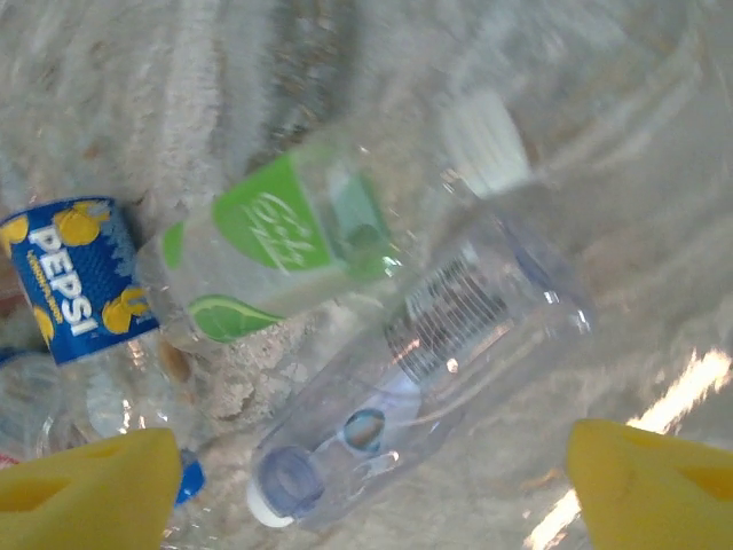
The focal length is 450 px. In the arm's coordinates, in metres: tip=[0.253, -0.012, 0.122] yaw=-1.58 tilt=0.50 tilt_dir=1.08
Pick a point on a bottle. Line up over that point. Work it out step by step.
Bottle: at (485, 327)
Where the gripper would land: (451, 347)
Error right in the image: about 0.010 m
Error up in the image: about 0.007 m
Image right, in the arm's axes = (cos(yaw), sin(yaw)) = (cos(-1.58), sin(-1.58)) = (-0.009, -1.000)
Image up, in the arm's axes = (-sin(yaw), cos(yaw)) = (1.000, -0.009)
Move = error right * image right + error up * image up = 0.010 * (-0.009, -1.000) + 0.007 * (1.000, -0.009) = (0.007, -0.010) m
Target = tip + move = (0.253, -0.012) + (0.007, -0.010) = (0.260, -0.022) m
Distance to move = sqrt(0.007^2 + (-0.010)^2) = 0.012 m
Lined up already (within 0.02 m)? 0.012 < 0.02, so yes
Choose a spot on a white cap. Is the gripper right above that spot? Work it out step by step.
White cap: at (260, 510)
Where the gripper would land: (451, 347)
Error right in the image: about -0.094 m
Error up in the image: about -0.100 m
Image right, in the arm's axes = (cos(yaw), sin(yaw)) = (cos(-1.58), sin(-1.58)) = (-0.009, -1.000)
Image up, in the arm's axes = (-sin(yaw), cos(yaw)) = (1.000, -0.009)
Move = error right * image right + error up * image up = -0.094 * (-0.009, -1.000) + (-0.100) * (1.000, -0.009) = (-0.099, 0.095) m
Target = tip + move = (0.253, -0.012) + (-0.099, 0.095) = (0.154, 0.083) m
Distance to move = sqrt((-0.099)^2 + 0.095^2) = 0.137 m
Lined up (within 0.02 m)? 0.137 >= 0.02, so no
